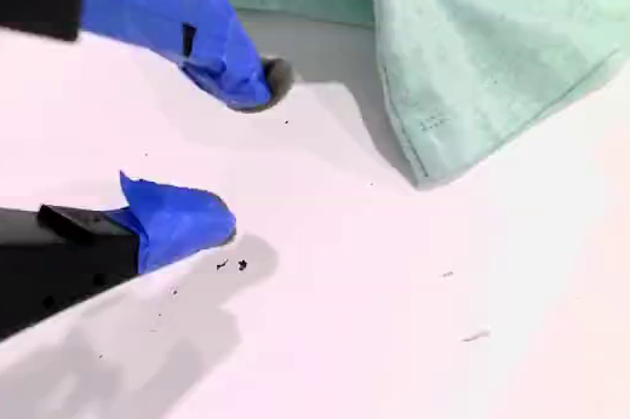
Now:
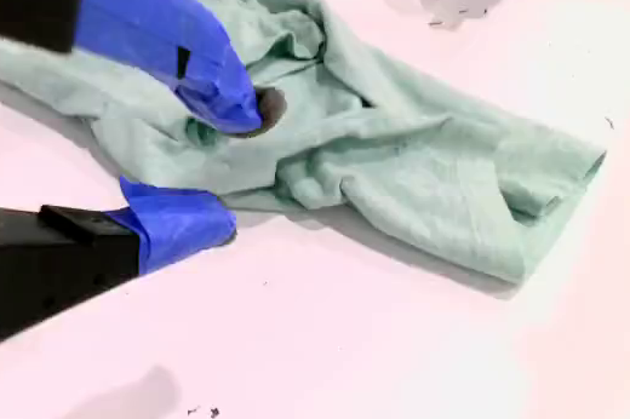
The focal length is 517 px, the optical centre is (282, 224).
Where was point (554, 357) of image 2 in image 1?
[621, 197]
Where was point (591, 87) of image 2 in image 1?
out of view
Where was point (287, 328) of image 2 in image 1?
[301, 193]
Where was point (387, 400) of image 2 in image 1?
[410, 258]
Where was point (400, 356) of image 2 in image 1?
[427, 212]
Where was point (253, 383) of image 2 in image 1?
[267, 250]
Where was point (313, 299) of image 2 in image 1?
[329, 158]
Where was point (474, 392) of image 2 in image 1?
[512, 244]
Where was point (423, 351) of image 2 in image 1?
[455, 204]
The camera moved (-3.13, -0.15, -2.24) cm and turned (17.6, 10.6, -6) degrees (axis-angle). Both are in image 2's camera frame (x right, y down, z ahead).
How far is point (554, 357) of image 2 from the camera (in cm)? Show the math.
Match in image 1: (621, 197)
Lens distortion: too large to triangulate
Depth ≈ 21.0 cm
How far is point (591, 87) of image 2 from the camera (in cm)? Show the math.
Match in image 1: out of view, so can't triangulate
Depth ≈ 32.7 cm
